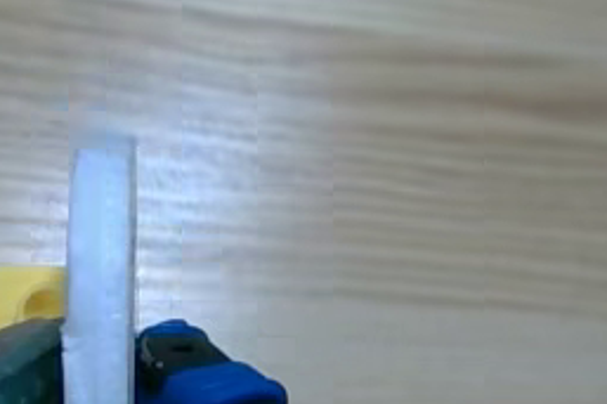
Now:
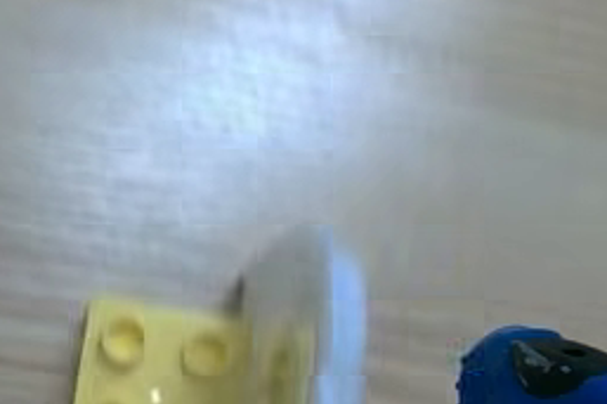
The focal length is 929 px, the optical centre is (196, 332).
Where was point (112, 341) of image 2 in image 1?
out of view
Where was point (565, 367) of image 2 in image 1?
on the gripper
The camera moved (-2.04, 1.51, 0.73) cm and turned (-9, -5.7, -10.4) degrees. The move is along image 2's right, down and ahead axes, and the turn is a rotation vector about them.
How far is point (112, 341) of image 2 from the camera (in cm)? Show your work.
In image 1: out of view, so can't triangulate
Depth ≈ 18.6 cm
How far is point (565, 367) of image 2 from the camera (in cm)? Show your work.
In image 1: it moves with the camera, so can't triangulate
Depth ≈ 9.7 cm
